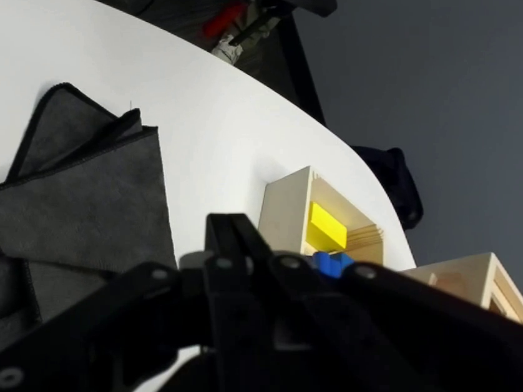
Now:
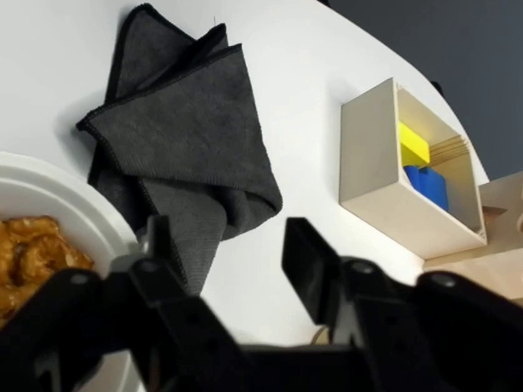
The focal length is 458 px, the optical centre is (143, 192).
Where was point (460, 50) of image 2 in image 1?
[424, 121]
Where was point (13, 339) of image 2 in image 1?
on the gripper
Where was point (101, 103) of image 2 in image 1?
[0, 180]
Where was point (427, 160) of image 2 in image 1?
[343, 245]
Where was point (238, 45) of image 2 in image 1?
[153, 129]
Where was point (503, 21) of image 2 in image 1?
[463, 99]
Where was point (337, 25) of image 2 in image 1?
[273, 105]
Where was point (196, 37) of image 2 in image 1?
[118, 114]
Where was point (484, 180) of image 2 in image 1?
[407, 266]
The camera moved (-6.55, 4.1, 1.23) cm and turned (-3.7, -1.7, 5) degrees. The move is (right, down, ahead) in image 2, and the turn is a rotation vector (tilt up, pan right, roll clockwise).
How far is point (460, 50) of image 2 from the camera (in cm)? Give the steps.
Same point in image 1: (424, 121)
Lens distortion: small
With the camera's turn undone = (424, 121) rotated by (3.7, 1.7, -5) degrees = (438, 63)
Parallax in x = 438 - 460 = -22 px
Pixels from centre = 438 - 143 = 295 px
Depth = (focal length × move right - pixels from centre × move ahead) / parallax = (458 × (-6.55) - 295 × 1.23) / (-22) = (-2999.9 - 362.85) / (-22) = -3362.75 / (-22) = 152.9 cm
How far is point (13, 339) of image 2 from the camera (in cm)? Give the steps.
Same point in image 1: it moves with the camera, so can't triangulate
Depth ≈ 9.5 cm
